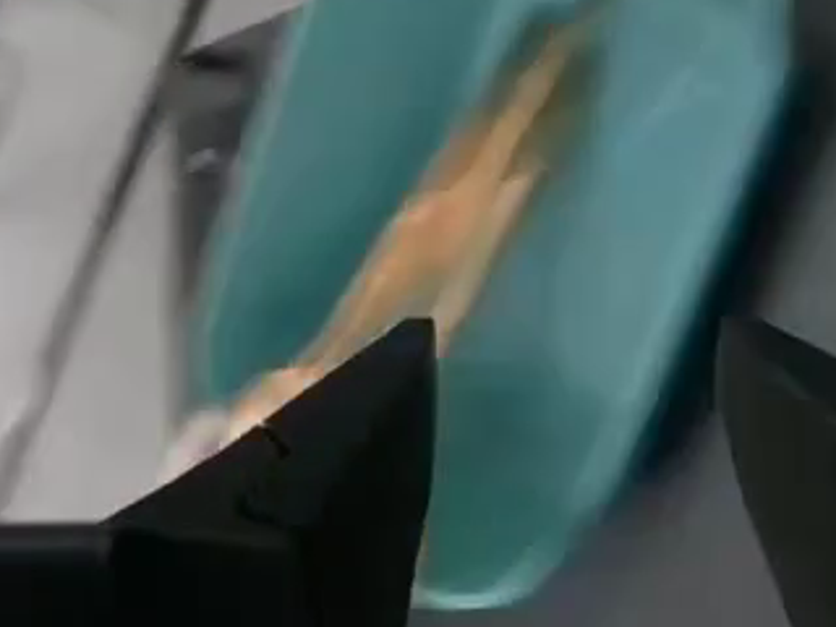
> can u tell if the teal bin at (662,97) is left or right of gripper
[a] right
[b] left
a
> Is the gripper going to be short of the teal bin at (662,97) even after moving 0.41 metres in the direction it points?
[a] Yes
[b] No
b
